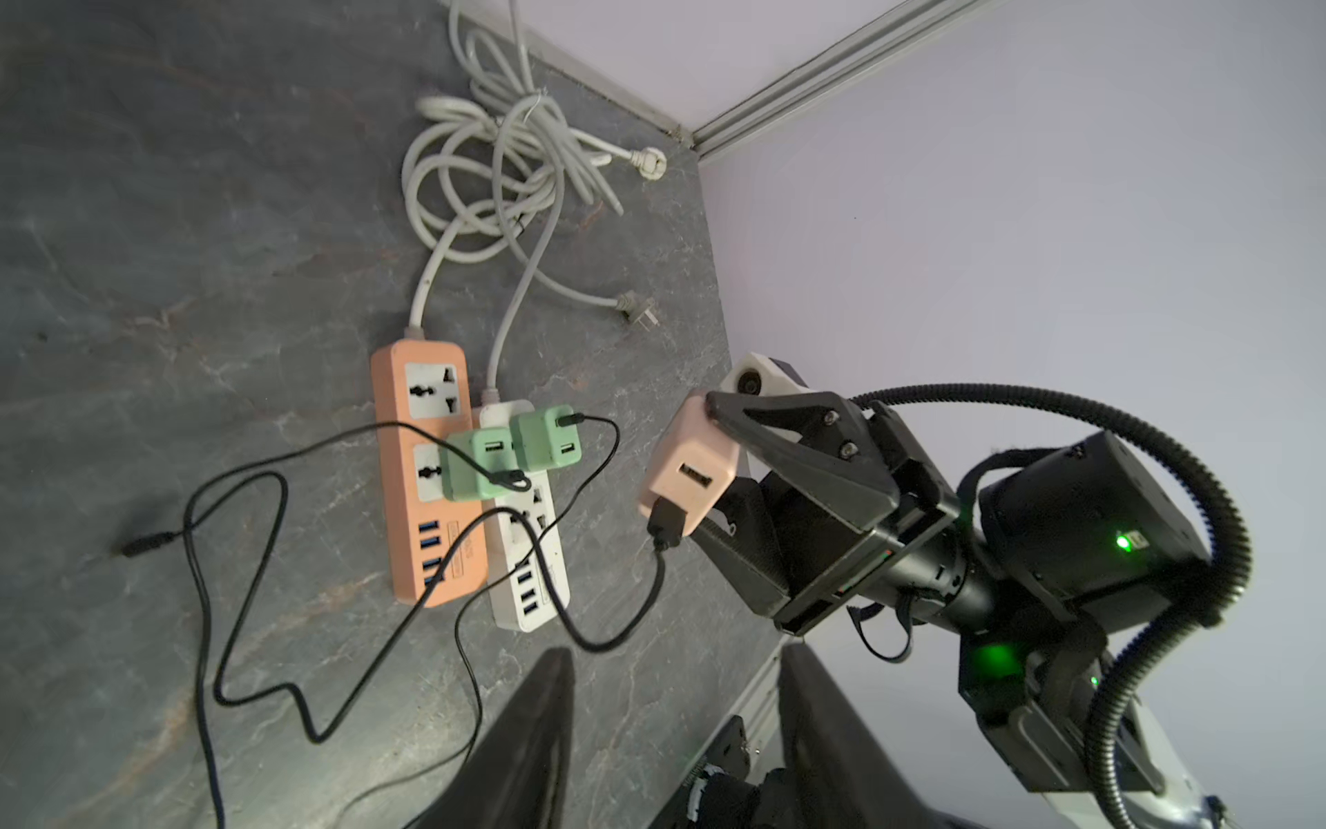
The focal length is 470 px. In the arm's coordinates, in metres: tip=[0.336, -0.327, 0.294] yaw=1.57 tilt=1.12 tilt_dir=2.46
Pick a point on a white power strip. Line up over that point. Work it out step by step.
White power strip: pixel (531, 588)
Going straight down, the gripper lands at: (272, 609)
Gap right in the image: about 0.146 m
Gap up in the image: about 0.006 m
Image right, in the arm's axes = (cos(yaw), sin(yaw)) = (cos(1.57), sin(1.57)) = (0.001, 1.000)
Image up, in the arm's axes = (-sin(yaw), cos(yaw)) = (-1.000, 0.001)
Move = gap right * image right + gap up * image up = 0.146 * (0.001, 1.000) + 0.006 * (-1.000, 0.001) = (-0.006, 0.146) m
Goal = tip + move = (0.336, -0.327) + (-0.006, 0.146) = (0.330, -0.181) m
Length of the move = sqrt((-0.006)^2 + 0.146^2) = 0.146 m
Lined up to begin with (within 0.02 m)? 0.146 >= 0.02, so no
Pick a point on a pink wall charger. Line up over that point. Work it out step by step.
Pink wall charger: pixel (686, 469)
Going straight down, the gripper lands at: (272, 609)
Gap right in the image: about 0.052 m
Gap up in the image: about 0.051 m
Image right, in the arm's axes = (cos(yaw), sin(yaw)) = (cos(1.57), sin(1.57)) = (0.001, 1.000)
Image up, in the arm's axes = (-sin(yaw), cos(yaw)) = (-1.000, 0.001)
Move = gap right * image right + gap up * image up = 0.052 * (0.001, 1.000) + 0.051 * (-1.000, 0.001) = (-0.051, 0.052) m
Goal = tip + move = (0.336, -0.327) + (-0.051, 0.052) = (0.285, -0.275) m
Length of the move = sqrt((-0.051)^2 + 0.052^2) = 0.073 m
Lined up to begin with (within 0.02 m)? 0.073 >= 0.02, so no
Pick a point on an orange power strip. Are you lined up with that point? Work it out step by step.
Orange power strip: pixel (423, 468)
Going straight down, the gripper lands at: (272, 609)
Gap right in the image: about 0.053 m
Gap up in the image: about 0.077 m
Image right, in the arm's axes = (cos(yaw), sin(yaw)) = (cos(1.57), sin(1.57)) = (0.001, 1.000)
Image up, in the arm's axes = (-sin(yaw), cos(yaw)) = (-1.000, 0.001)
Move = gap right * image right + gap up * image up = 0.053 * (0.001, 1.000) + 0.077 * (-1.000, 0.001) = (-0.077, 0.053) m
Goal = tip + move = (0.336, -0.327) + (-0.077, 0.053) = (0.259, -0.274) m
Length of the move = sqrt((-0.077)^2 + 0.053^2) = 0.093 m
Lined up (within 0.02 m)? 0.093 >= 0.02, so no
